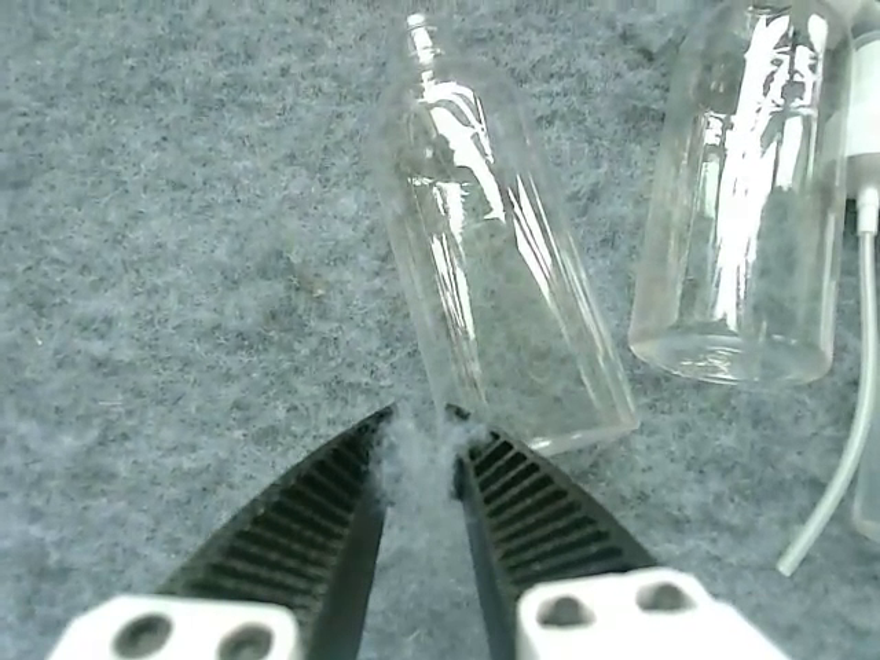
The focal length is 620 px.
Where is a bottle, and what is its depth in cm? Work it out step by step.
Location: (514, 343)
Edge pixels: (398, 263), (563, 210)
Size in pixels = √((563 - 398)² + (263 - 210)²) = 173 px
Actual size ≈ 4.8 cm
Depth = focal length × actual size / size in pixels = 620 × 4.8 / 173 = 17.2 cm
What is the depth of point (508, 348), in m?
0.16
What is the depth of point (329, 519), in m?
0.10
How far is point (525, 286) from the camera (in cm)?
16.6
